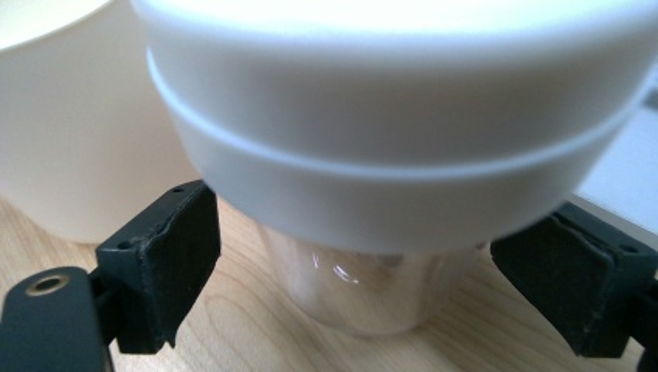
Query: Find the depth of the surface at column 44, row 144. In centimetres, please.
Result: It's 10.8 centimetres away.
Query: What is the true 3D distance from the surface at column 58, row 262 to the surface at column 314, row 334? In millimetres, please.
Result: I get 118 millimetres.
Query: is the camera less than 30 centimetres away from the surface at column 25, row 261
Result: Yes.
